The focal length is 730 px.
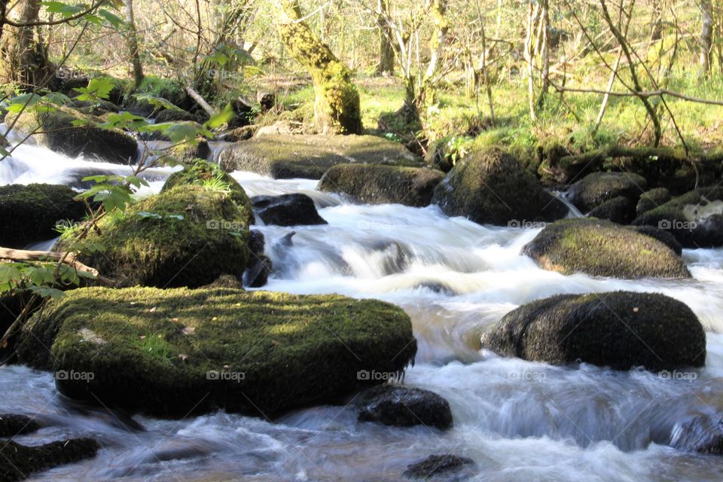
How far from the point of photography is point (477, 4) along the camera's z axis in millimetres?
12914

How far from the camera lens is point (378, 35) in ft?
70.0

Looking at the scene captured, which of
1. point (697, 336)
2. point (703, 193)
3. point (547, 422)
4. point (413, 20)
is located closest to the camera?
point (547, 422)

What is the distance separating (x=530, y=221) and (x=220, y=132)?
812cm

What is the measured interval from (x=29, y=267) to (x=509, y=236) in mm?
7465

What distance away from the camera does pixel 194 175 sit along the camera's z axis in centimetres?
800

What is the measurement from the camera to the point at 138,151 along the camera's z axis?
12922 millimetres

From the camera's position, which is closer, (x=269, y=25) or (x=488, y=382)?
(x=488, y=382)

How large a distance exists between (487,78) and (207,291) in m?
9.83

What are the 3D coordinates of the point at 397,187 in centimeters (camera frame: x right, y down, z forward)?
(55, -82, 1116)

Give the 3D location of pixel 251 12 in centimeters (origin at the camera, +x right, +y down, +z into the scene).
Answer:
(-240, -498, 1580)

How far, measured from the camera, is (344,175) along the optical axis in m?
11.4

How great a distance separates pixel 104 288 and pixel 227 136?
10749mm

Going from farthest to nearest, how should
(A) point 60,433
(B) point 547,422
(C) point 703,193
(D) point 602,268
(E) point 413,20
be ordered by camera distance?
(E) point 413,20, (C) point 703,193, (D) point 602,268, (B) point 547,422, (A) point 60,433

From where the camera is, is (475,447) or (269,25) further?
(269,25)

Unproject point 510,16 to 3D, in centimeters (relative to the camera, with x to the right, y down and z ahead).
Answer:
(382, -577, 1862)

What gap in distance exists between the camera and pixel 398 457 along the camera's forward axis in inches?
159

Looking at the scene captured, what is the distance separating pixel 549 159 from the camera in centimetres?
1199

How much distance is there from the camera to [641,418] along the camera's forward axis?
4.68 m

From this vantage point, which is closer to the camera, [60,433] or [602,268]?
[60,433]

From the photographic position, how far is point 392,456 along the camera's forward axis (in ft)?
13.3

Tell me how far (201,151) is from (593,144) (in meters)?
6.89

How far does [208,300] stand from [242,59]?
282 centimetres
